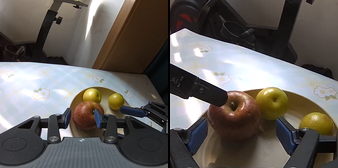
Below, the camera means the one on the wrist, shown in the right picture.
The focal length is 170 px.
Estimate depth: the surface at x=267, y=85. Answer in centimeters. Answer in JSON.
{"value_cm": 32}
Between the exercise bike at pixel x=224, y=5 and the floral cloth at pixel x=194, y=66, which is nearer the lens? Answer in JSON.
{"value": "floral cloth"}
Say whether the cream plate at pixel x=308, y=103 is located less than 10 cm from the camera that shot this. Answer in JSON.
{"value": false}
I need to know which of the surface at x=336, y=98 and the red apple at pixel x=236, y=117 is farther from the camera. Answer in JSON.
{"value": "surface at x=336, y=98"}
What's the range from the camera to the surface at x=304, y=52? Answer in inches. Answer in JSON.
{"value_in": 41}
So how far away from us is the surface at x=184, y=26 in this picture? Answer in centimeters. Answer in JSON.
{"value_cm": 99}
